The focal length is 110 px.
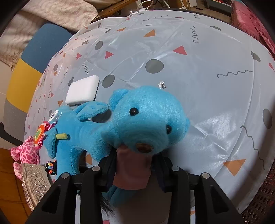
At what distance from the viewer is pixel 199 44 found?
129 mm

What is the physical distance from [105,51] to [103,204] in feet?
1.068

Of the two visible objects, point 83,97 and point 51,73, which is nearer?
point 83,97

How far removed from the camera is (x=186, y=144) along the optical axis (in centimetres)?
11.0

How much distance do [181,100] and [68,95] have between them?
0.240m

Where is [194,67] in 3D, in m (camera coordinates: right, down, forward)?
(0.090, -0.081, 0.127)

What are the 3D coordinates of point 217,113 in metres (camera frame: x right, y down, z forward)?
(0.101, -0.009, 0.101)

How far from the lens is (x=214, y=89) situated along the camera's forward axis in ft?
0.353

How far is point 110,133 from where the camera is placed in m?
0.096

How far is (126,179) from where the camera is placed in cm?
8.8

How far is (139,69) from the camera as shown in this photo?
16.6 cm

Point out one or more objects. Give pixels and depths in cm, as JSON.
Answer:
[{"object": "bear", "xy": [147, 120], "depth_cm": 6.5}, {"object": "blue plush", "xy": [74, 134], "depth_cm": 12.3}, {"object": "white sponge", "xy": [83, 89], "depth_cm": 19.0}]

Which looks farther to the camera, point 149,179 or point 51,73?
point 51,73

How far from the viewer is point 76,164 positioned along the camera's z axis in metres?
0.124

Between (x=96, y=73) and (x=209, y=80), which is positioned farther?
(x=96, y=73)

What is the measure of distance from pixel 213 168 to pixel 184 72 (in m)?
0.135

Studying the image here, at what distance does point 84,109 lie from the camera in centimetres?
13.1

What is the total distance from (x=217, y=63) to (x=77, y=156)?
0.259m
